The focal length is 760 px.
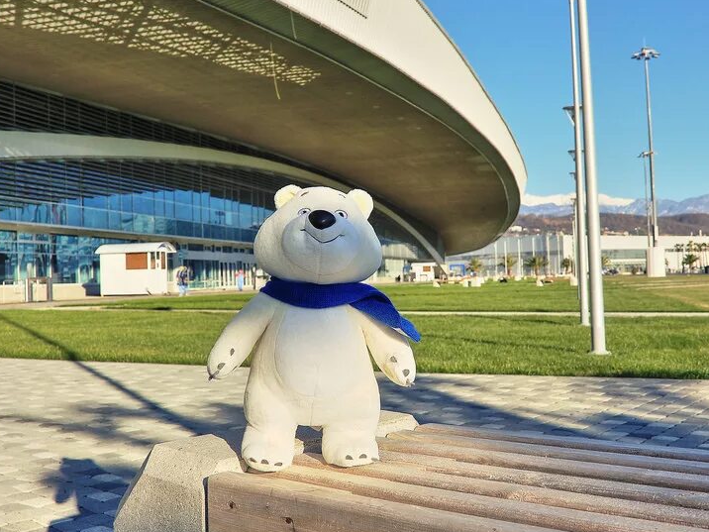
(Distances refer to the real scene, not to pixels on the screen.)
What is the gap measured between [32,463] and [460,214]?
229 feet

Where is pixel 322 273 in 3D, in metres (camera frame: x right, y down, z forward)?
(-0.12, 0.03, 2.77)

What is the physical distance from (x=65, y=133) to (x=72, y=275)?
8.29 metres

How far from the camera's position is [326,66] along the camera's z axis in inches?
1097

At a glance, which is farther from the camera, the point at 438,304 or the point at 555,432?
the point at 438,304

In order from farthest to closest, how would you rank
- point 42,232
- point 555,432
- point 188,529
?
point 42,232
point 555,432
point 188,529

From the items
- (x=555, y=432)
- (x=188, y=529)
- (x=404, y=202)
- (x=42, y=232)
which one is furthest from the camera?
(x=404, y=202)

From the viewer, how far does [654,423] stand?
20.1ft

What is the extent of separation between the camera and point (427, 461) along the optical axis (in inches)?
104

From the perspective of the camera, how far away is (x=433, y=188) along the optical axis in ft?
186

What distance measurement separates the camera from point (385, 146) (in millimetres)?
41769

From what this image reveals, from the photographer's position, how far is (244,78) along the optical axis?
30566 millimetres

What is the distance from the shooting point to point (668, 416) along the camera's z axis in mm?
6424

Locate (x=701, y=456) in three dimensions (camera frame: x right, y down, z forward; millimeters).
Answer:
(1221, 669, 2636)

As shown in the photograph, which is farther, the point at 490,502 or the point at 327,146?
the point at 327,146

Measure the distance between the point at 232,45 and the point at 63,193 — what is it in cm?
1539

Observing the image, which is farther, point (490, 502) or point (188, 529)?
point (188, 529)

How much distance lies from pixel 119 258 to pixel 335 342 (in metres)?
38.6

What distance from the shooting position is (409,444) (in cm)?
290

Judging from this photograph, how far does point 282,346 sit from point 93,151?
36.4 m

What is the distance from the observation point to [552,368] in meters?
9.63

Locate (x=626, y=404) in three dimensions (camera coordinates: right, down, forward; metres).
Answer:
(2.57, 1.31, 7.09)

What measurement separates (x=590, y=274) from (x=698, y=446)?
23.1 ft
